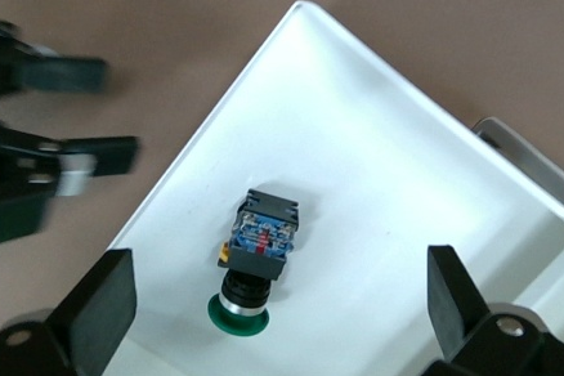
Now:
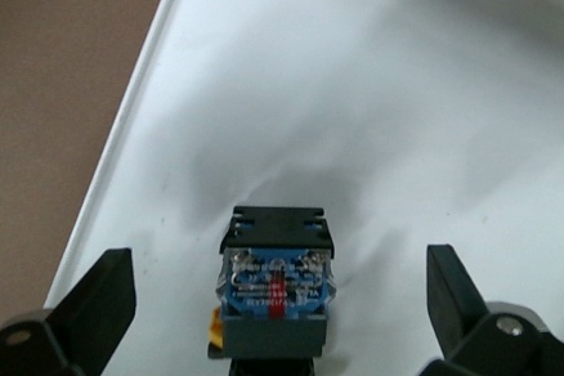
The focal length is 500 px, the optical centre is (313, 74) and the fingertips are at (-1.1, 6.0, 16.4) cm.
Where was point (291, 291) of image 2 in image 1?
[270, 242]
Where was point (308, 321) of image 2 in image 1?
[275, 260]
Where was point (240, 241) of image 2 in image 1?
[250, 208]
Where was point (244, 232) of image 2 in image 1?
[253, 204]
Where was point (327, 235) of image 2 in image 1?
[296, 217]
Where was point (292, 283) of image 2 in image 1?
[272, 238]
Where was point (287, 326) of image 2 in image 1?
[263, 259]
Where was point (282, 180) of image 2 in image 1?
[279, 182]
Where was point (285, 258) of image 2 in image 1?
[271, 223]
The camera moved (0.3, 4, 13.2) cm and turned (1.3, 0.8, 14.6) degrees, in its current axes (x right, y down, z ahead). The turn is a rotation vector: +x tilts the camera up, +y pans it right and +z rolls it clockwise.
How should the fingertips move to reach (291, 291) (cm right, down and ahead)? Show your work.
In image 1: (270, 242)
Lens distortion: small
Without the rotation = (270, 242) rotated by (-1.3, -0.8, -14.6) degrees = (308, 261)
Shift in y = 261 - 291 = -30 px
Pixels from centre = 261 - 74 = 187 px
Depth = (focal length · move down - pixels from centre · move ahead) / shift = (500 · 4 - 187 · 13.2) / (-30) = (2000 - 2468.4) / (-30) = -468.4 / (-30) = 15.6 cm
Right of the camera = (x - centre x) · depth / focal length = (291 - 313) · 15.6 / 500 = -0.7 cm
Down from the camera = (y - centre y) · depth / focal length = (291 - 74) · 15.6 / 500 = 6.8 cm
From the fingertips = (right, down, depth) - fingertips = (-0.7, 6.8, 15.6) - (-1.1, 6.0, 16.4) = (0.4, 0.8, -0.8) cm
Would the fingertips close on that exact spot? yes
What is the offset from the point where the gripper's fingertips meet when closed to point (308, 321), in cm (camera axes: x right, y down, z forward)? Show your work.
In image 1: (275, 260)
Lens distortion: small
Without the rotation = (275, 260) rotated by (-1.3, -0.8, -14.6) degrees = (318, 278)
Shift in y = 278 - 321 = -43 px
Pixels from centre = 278 - 74 = 204 px
Depth = (focal length · move down - pixels from centre · move ahead) / shift = (500 · 4 - 204 · 13.2) / (-43) = (2000 - 2692.8) / (-43) = -692.8 / (-43) = 16.1 cm
Right of the camera = (x - centre x) · depth / focal length = (308 - 313) · 16.1 / 500 = -0.2 cm
Down from the camera = (y - centre y) · depth / focal length = (321 - 74) · 16.1 / 500 = 8.0 cm
From the fingertips = (right, down, depth) - fingertips = (-0.2, 8.0, 16.1) - (-1.1, 6.0, 16.4) = (0.9, 2.0, -0.3) cm
Would the fingertips close on that exact spot? no
